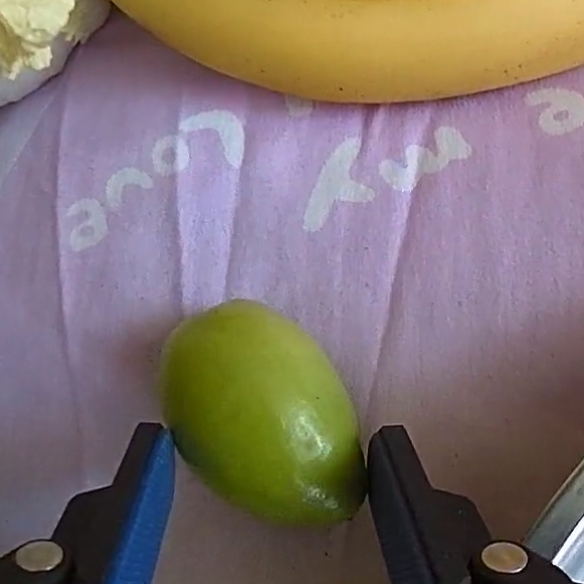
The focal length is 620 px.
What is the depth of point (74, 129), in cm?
17.7
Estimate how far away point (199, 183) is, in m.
0.161
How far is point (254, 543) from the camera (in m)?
0.139
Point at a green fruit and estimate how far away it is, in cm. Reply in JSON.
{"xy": [260, 414], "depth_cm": 11.3}
